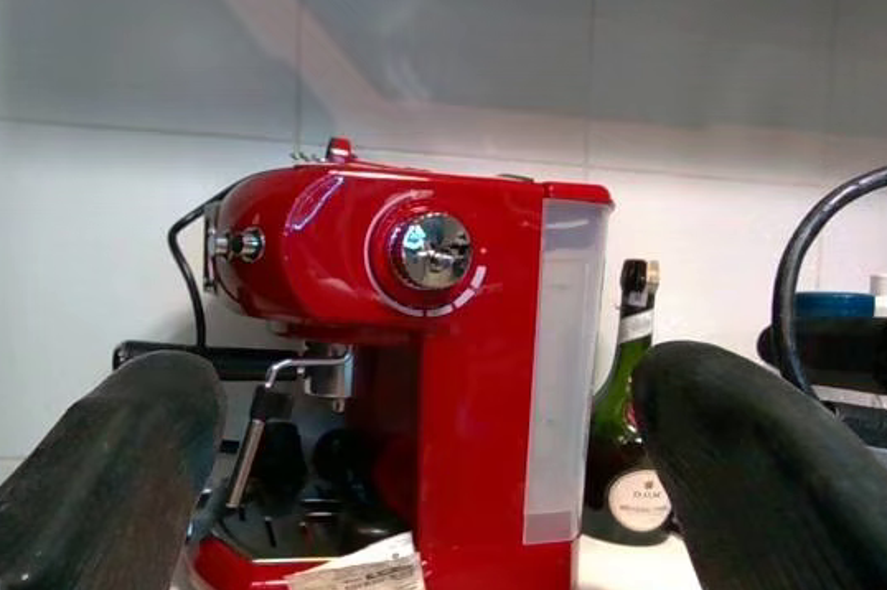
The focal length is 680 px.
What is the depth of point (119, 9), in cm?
55.0
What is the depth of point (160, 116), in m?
0.565
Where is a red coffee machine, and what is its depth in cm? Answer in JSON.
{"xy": [439, 295], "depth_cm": 39.3}
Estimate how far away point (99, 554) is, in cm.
6.1
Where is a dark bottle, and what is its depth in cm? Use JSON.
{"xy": [625, 498], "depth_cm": 54.2}
